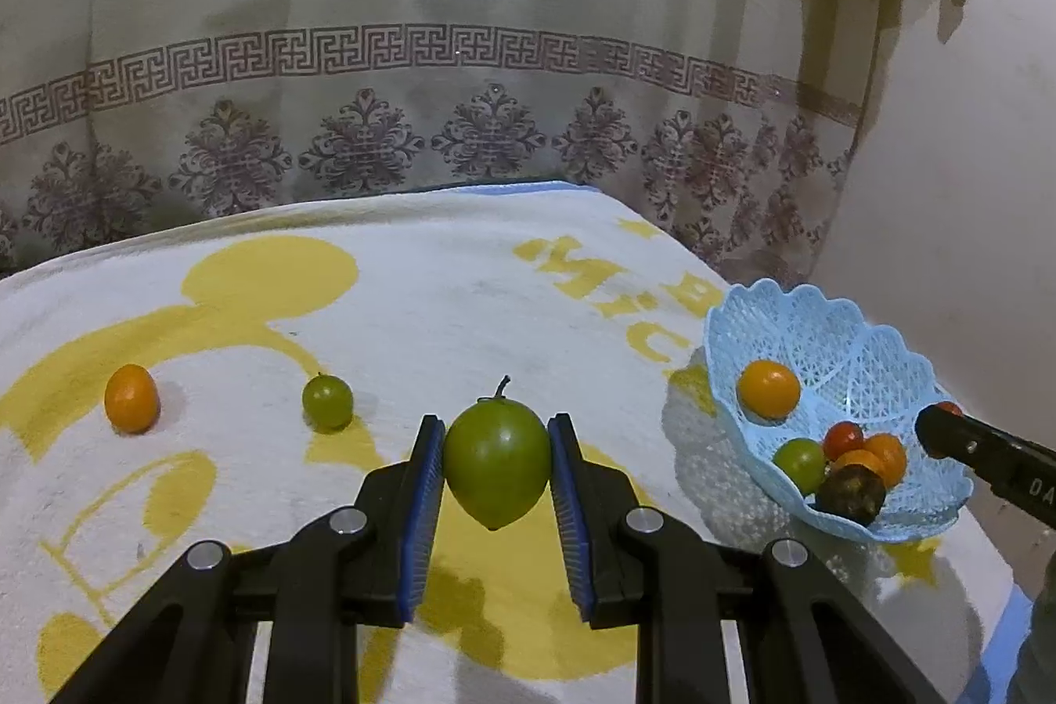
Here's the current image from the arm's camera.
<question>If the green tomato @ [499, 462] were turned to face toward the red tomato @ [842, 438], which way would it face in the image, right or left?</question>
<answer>Right.</answer>
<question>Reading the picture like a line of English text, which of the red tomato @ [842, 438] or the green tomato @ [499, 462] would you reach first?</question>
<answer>The green tomato.</answer>
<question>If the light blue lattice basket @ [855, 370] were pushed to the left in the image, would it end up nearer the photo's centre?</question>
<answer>Yes.</answer>
